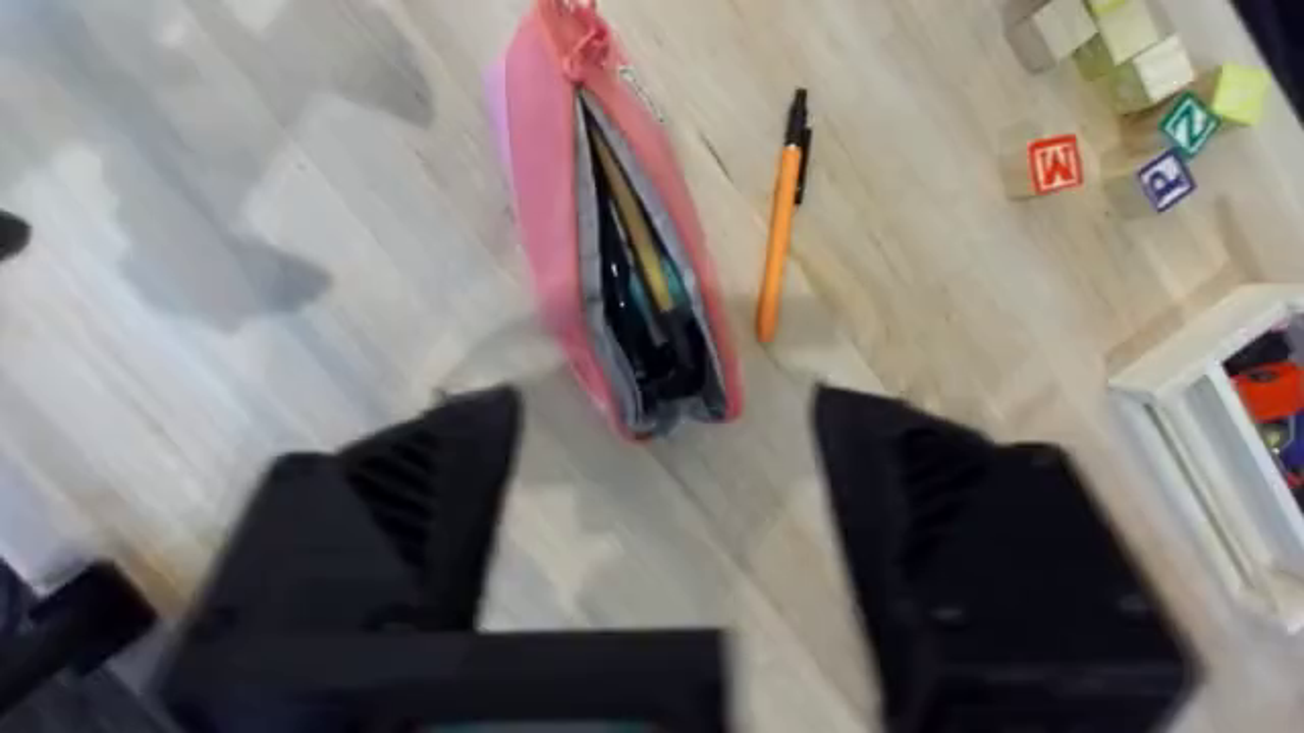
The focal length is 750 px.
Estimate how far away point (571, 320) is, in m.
0.378
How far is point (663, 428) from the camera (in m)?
0.425
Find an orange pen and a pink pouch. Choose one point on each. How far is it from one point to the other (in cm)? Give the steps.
Orange pen: pixel (789, 186), depth ≈ 42.6 cm
Pink pouch: pixel (626, 288), depth ≈ 39.7 cm
Offset across the image ≈ 11.0 cm
Depth offset = 42.6 - 39.7 = 2.9 cm
Distance = √(offset across the image² + depth offset²) = √(11.0² + 2.9²) = 11.4 cm
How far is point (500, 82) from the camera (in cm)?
41.2
